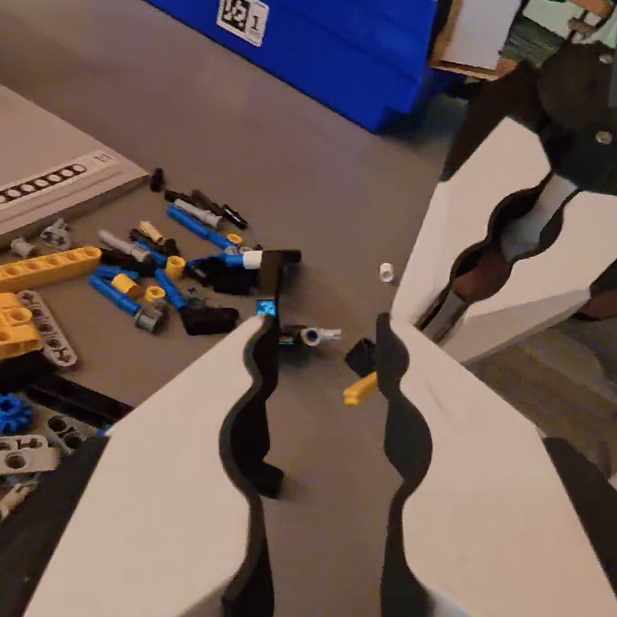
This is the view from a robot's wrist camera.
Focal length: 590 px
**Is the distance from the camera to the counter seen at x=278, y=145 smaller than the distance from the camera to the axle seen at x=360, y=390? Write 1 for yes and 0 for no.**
0

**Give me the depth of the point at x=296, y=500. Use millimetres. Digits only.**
198

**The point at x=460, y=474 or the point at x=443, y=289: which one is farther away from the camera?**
point at x=443, y=289

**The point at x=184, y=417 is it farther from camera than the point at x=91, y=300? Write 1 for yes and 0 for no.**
0

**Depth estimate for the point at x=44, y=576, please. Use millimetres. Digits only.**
70

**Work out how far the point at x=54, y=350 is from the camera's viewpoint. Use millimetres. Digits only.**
209

